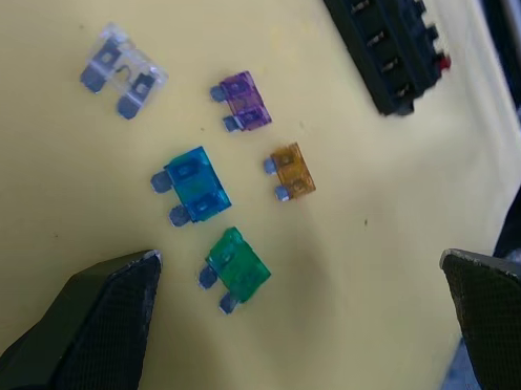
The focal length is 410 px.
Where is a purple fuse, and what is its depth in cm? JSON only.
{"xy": [241, 99], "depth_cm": 13.0}
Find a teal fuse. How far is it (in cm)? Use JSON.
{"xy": [195, 186], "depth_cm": 10.8}
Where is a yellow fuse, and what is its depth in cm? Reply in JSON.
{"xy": [292, 170], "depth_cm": 14.0}
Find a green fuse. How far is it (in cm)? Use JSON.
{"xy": [237, 267], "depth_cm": 11.2}
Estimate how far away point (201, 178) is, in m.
0.109
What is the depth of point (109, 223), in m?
0.093
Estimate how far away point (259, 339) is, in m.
0.114
